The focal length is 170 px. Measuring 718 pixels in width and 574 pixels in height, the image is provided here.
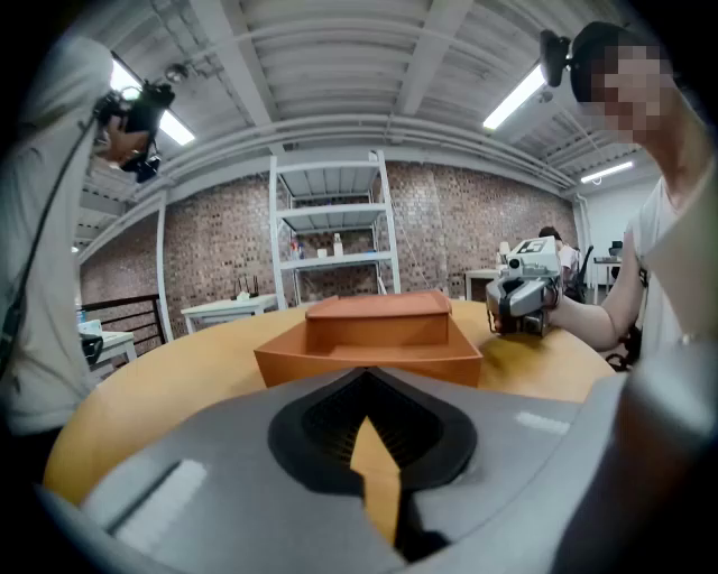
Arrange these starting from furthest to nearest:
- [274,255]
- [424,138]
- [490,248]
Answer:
[490,248]
[424,138]
[274,255]

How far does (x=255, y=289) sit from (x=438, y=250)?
2237 millimetres

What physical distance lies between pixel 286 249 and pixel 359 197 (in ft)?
3.559

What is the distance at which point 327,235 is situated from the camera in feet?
6.345

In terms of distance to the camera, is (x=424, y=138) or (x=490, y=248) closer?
(x=424, y=138)

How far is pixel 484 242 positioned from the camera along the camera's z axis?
2.153m

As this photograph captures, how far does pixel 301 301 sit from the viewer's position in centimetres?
193.5

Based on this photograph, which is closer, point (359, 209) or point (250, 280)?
point (359, 209)

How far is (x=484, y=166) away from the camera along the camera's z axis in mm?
2086

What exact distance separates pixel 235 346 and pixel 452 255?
239.5 cm

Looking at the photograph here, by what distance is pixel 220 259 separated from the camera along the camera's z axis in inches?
69.15

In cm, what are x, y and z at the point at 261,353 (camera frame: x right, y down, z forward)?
(-12.3, 8.4, 18.2)

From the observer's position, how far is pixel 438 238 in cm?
206.6

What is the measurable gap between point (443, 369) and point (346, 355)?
0.176 meters

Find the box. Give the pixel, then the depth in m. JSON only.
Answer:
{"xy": [376, 335], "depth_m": 0.283}

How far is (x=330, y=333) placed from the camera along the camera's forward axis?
30.3 centimetres

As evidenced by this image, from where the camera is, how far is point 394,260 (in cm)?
137.7

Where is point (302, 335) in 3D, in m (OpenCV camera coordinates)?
(-0.106, 0.090, 0.285)
